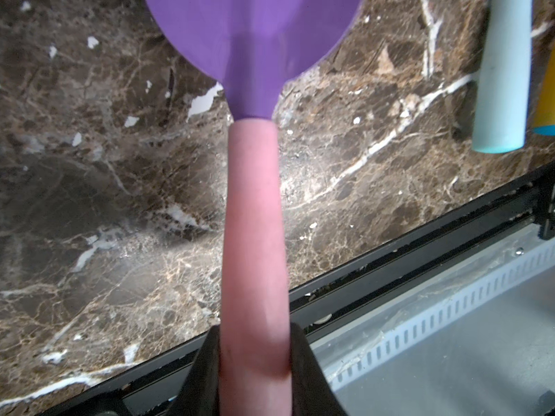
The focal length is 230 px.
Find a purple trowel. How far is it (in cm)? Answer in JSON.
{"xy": [252, 42], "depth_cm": 7.8}
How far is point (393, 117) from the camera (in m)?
0.161
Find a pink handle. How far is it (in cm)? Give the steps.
Location: (256, 379)
Edge pixels: (222, 267), (286, 267)
Apparent span = 286 - 222 = 64 px
Real span ≈ 2.0 cm
Depth = focal length · real span / apparent span = 230 · 2.0 / 64 = 7.2 cm
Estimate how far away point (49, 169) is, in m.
0.113
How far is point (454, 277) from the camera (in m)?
0.224
